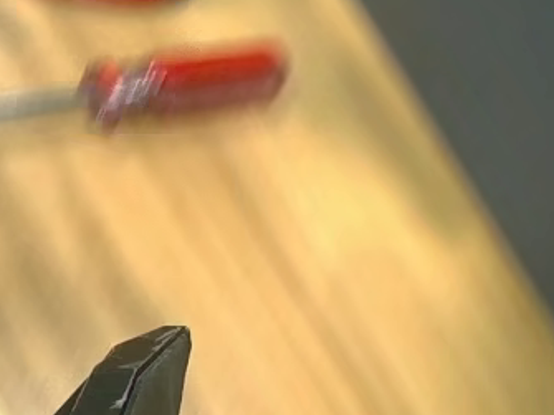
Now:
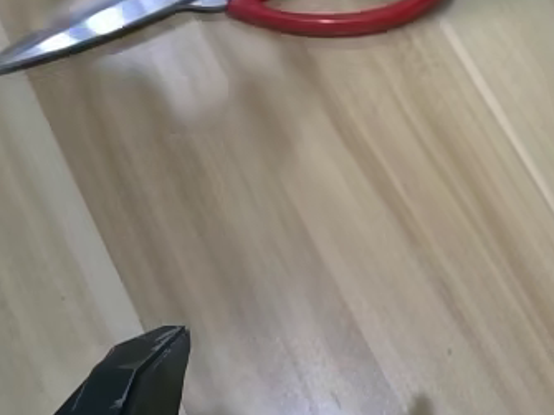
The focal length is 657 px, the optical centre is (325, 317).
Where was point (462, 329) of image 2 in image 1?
[193, 235]
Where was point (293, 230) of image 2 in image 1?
[52, 146]
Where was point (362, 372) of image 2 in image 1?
[109, 259]
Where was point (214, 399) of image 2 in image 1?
out of view
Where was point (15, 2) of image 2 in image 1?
out of view
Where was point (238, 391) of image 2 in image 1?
out of view
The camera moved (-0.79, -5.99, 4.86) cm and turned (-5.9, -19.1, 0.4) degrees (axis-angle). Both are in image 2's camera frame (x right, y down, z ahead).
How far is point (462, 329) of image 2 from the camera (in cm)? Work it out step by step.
Same point in image 1: (193, 235)
Lens distortion: small
With the camera's turn undone = (193, 235) rotated by (5.9, 19.1, -0.4) degrees = (413, 166)
Shift in y = 166 - 329 = -163 px
Pixels from centre = 166 - 317 = -151 px
Depth = (focal length * move down - pixels from centre * move ahead) / shift = (657 * (-5.99) - (-151) * 4.86) / (-163) = (-3935.43 - (-733.86)) / (-163) = -3201.57 / (-163) = 19.6 cm
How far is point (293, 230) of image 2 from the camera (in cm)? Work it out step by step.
Same point in image 1: (52, 146)
Lens distortion: small
With the camera's turn undone = (52, 146) rotated by (5.9, 19.1, -0.4) degrees = (280, 88)
Shift in y = 88 - 230 = -142 px
Pixels from centre = 88 - 317 = -229 px
Depth = (focal length * move down - pixels from centre * move ahead) / shift = (657 * (-5.99) - (-229) * 4.86) / (-142) = (-3935.43 - (-1112.94)) / (-142) = -2822.49 / (-142) = 19.9 cm
